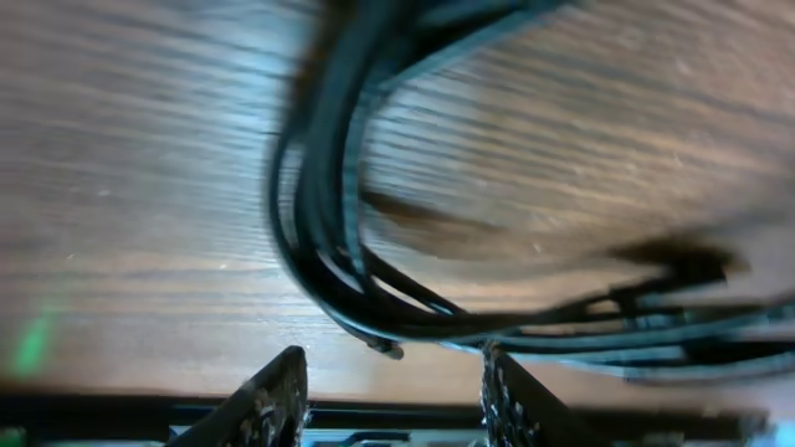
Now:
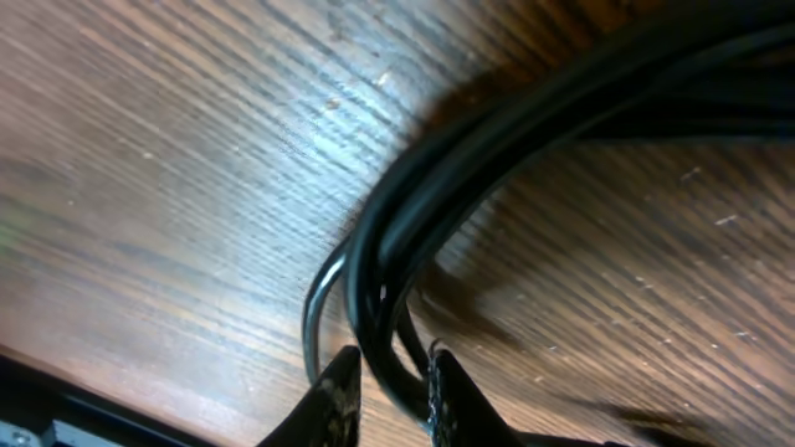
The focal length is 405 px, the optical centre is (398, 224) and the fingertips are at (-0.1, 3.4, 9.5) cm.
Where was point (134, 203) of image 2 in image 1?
[120, 236]
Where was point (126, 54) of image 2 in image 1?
[28, 115]
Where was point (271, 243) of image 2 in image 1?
[249, 223]
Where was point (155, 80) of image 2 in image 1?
[66, 127]
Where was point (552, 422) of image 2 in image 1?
[568, 282]
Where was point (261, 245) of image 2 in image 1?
[241, 228]
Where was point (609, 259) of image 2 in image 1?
[537, 116]
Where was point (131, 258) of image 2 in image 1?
[148, 282]
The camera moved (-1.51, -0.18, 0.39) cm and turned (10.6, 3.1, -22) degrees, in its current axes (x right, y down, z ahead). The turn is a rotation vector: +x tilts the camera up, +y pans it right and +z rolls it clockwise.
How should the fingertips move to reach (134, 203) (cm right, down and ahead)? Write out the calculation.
Same point in image 1: (120, 236)
Lens distortion: small
Corrected for the turn = (120, 236) rotated by (-10.6, -3.1, 22) degrees = (90, 198)
Shift in x = 90 - 134 = -44 px
Pixels from centre = 90 - 398 = -308 px
Depth = (focal length * move right - pixels from centre * move ahead) / shift = (405 * (-1.51) - (-308) * 0.39) / (-44) = (-611.55 - (-120.12)) / (-44) = -491.43 / (-44) = 11.2 cm
Right of the camera = (x - centre x) * depth / focal length = (134 - 398) * 11.2 / 405 = -7.3 cm
Down from the camera = (y - centre y) * depth / focal length = (203 - 224) * 11.2 / 405 = -0.6 cm
Offset = (right, down, depth) - fingertips = (-7.3, -0.6, 11.2) - (-0.1, 3.4, 9.5) = (-7.2, -4.0, 1.7) cm
Between the fingers? no
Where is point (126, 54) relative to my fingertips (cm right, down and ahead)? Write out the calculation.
Same point in image 1: (28, 115)
Lens distortion: small
Corrected for the turn = (28, 115) rotated by (-10.6, -3.1, 22) degrees = (66, 56)
Shift in x = 66 - 126 = -60 px
Pixels from centre = 66 - 398 = -332 px
Depth = (focal length * move right - pixels from centre * move ahead) / shift = (405 * (-1.51) - (-332) * 0.39) / (-60) = (-611.55 - (-129.48)) / (-60) = -482.07 / (-60) = 8.0 cm
Right of the camera = (x - centre x) * depth / focal length = (126 - 398) * 8.0 / 405 = -5.4 cm
Down from the camera = (y - centre y) * depth / focal length = (54 - 224) * 8.0 / 405 = -3.4 cm
Offset = (right, down, depth) - fingertips = (-5.4, -3.4, 8.0) - (-0.1, 3.4, 9.5) = (-5.3, -6.8, -1.5) cm
Between the fingers? no
